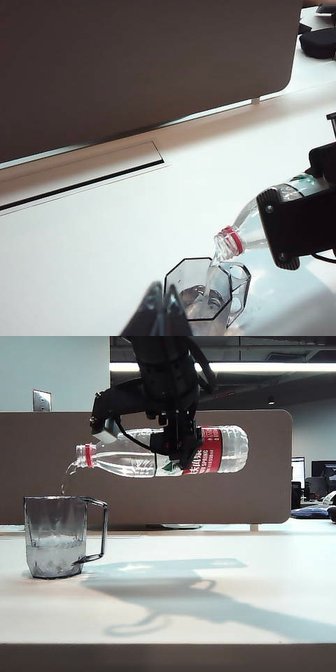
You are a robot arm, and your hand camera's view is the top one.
the mug at pixel (200, 294) depth value (millimetres): 430
the point at (178, 200) camera depth (millimetres): 618
closer to camera (the point at (45, 286) vs the point at (122, 38)): point at (45, 286)
